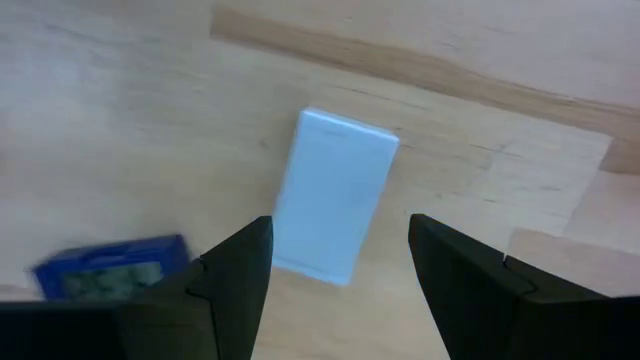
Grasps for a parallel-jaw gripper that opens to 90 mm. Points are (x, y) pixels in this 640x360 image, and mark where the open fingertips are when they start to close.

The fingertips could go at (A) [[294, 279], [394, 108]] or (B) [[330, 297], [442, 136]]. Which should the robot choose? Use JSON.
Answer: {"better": "A", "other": "slips"}

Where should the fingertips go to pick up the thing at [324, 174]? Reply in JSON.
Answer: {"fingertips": [[254, 179], [396, 217]]}

